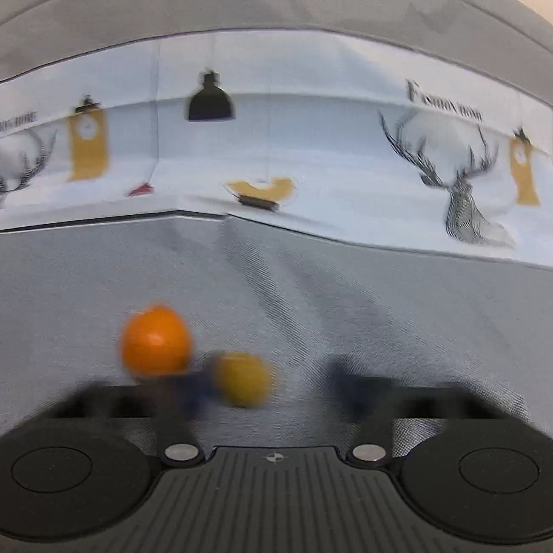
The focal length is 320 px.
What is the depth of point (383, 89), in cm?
30.3
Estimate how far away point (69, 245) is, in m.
0.225
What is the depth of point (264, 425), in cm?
12.8
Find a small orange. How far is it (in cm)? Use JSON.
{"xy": [157, 338], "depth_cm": 12.1}
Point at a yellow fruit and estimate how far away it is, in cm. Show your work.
Location: (242, 377)
Opposite edges: (214, 379), (272, 379)
Apparent span = 272 - 214 = 58 px
Physical span: about 2.6 cm
Depth = focal length * physical span / apparent span = 320 * 2.6 / 58 = 14.3 cm
